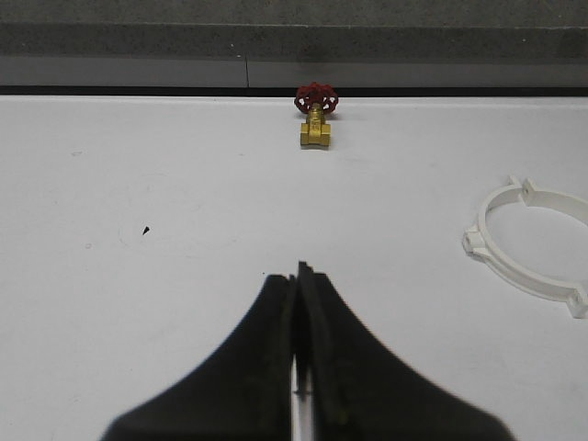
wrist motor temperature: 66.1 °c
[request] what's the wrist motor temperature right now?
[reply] 66.1 °c
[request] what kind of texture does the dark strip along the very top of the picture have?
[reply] speckled, a bit like stone
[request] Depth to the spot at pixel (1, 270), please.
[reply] 39.4 centimetres
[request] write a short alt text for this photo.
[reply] a dark gripper points over a white surface with a small red-handled valve at the back and a white ring-shaped part on the right.
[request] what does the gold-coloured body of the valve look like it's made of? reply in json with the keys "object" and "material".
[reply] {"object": "valve body", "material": "brass"}
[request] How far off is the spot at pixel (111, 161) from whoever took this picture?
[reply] 49.5 centimetres
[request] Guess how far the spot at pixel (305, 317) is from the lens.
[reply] 10.5 centimetres
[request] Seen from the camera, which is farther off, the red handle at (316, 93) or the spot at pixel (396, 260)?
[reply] The red handle at (316, 93)
